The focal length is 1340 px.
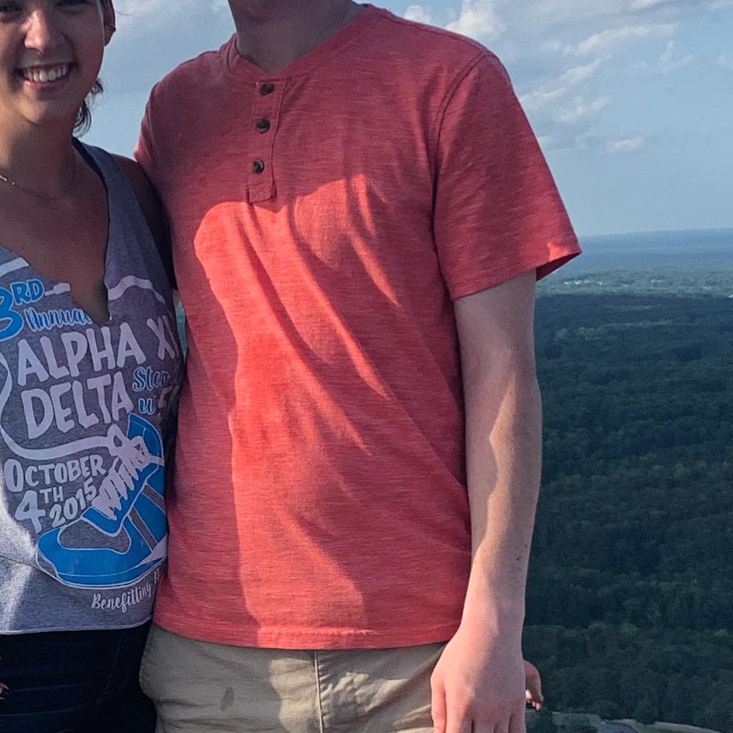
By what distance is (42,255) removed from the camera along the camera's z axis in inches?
91.6

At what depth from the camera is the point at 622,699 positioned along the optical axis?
33.4 m

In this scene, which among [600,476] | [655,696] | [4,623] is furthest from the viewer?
[600,476]

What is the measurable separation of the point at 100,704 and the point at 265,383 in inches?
25.3

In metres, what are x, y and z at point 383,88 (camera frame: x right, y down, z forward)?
(0.03, -0.48, 2.29)

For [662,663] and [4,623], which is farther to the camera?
[662,663]

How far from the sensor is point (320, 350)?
226 centimetres

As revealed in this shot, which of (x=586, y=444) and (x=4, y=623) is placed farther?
(x=586, y=444)

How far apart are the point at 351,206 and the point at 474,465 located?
484 millimetres

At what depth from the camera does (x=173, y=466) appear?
7.97 feet

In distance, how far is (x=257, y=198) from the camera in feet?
7.60

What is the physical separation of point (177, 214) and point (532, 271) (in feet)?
2.19

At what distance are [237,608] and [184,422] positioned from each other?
35cm

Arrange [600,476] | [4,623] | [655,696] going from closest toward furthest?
[4,623], [655,696], [600,476]

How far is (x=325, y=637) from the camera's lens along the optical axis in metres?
2.24

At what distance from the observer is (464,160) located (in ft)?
7.35

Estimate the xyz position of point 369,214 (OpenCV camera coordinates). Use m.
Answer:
(0.00, -0.26, 2.25)

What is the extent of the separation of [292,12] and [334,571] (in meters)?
0.99

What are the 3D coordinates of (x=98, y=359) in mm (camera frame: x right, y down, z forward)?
(-459, -13, 2317)

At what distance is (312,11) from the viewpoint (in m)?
2.39

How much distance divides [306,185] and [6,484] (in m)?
0.70

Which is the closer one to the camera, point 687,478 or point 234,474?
point 234,474

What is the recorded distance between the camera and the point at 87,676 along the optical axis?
7.61 feet
